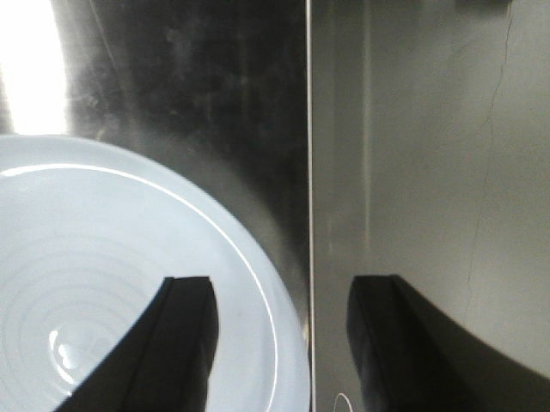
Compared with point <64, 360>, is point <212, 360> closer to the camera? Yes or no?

yes

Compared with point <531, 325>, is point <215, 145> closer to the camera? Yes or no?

yes

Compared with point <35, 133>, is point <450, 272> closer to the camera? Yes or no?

no

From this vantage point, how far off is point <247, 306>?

17.4cm

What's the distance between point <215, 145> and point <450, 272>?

86.7cm

